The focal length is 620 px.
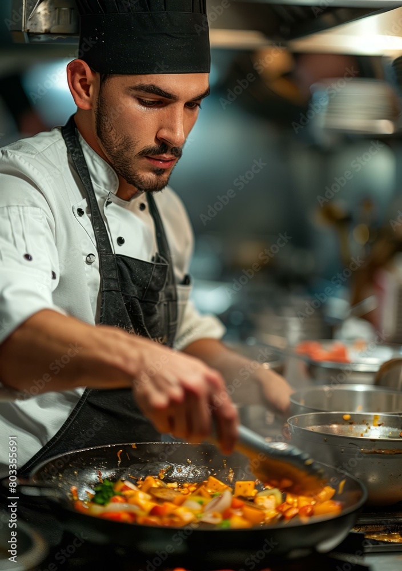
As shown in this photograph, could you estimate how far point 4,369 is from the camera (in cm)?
95

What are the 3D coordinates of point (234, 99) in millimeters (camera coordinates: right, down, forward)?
(295, -1641, 5473)

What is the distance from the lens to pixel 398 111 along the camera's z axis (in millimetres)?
2762

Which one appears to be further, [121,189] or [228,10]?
[228,10]

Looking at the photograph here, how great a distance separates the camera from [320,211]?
4.11 m

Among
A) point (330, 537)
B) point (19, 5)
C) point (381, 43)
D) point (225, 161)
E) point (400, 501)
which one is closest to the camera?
point (330, 537)

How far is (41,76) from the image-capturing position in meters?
3.25

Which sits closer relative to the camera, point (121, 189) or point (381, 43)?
point (121, 189)

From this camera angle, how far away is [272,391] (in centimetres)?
145

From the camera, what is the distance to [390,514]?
1.10 metres

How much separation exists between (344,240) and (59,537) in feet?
10.4

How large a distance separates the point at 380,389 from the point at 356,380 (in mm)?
414

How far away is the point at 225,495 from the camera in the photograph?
93 centimetres

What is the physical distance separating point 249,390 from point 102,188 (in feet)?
1.99

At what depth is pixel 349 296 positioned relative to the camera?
3.92m

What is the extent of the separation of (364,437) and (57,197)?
746 mm

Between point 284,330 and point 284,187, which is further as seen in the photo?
point 284,187

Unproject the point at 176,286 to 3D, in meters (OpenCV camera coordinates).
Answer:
(-0.06, 0.00, 1.57)

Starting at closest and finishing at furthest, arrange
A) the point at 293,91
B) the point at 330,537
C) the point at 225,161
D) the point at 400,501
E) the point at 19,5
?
the point at 330,537 → the point at 400,501 → the point at 19,5 → the point at 293,91 → the point at 225,161

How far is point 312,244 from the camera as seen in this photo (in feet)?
20.5

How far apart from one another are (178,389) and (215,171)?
5708 millimetres

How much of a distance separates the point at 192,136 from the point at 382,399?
531 cm

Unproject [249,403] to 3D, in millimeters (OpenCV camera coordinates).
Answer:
(119, 292, 1534)
